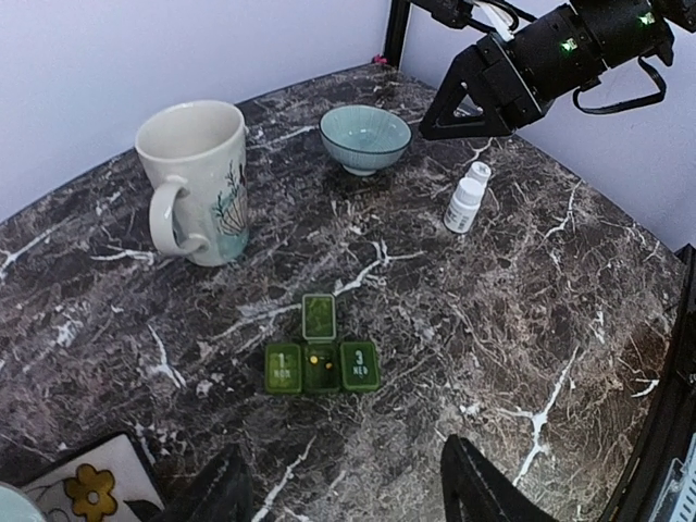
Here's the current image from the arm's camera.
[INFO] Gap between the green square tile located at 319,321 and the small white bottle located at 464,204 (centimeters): 17.3
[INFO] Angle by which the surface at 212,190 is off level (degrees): 87
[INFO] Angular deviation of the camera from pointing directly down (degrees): 39
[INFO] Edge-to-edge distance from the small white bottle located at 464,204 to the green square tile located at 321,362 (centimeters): 20.1
